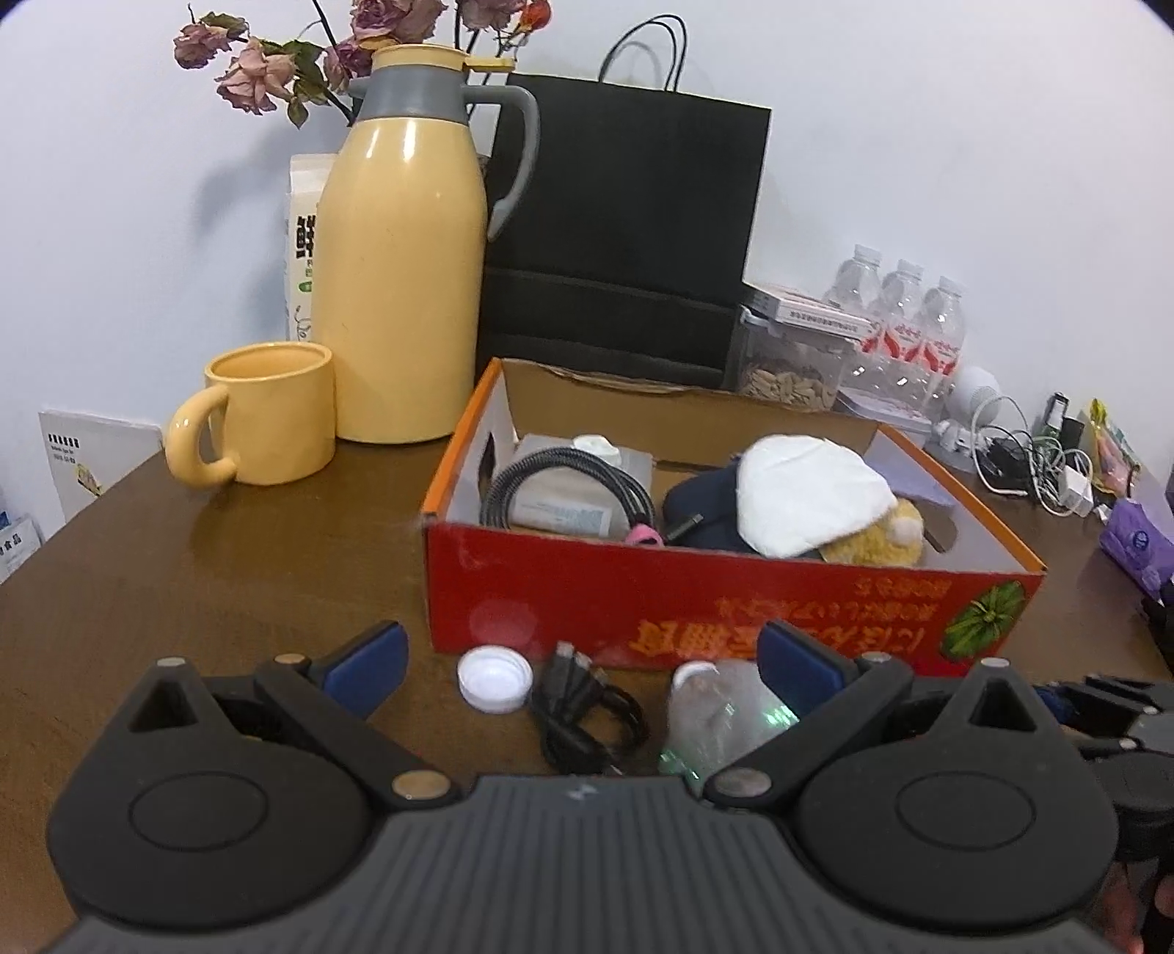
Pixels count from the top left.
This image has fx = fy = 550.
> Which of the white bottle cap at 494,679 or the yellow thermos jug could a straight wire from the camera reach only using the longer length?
The yellow thermos jug.
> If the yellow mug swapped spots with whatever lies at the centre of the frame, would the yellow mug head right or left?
Right.
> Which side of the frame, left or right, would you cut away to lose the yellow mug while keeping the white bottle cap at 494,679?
Left.
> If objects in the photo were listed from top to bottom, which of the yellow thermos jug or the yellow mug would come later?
The yellow mug.
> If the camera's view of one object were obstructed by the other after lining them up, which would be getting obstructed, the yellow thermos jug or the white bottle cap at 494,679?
The yellow thermos jug.
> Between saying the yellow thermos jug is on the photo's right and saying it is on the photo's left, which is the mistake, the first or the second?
The first.
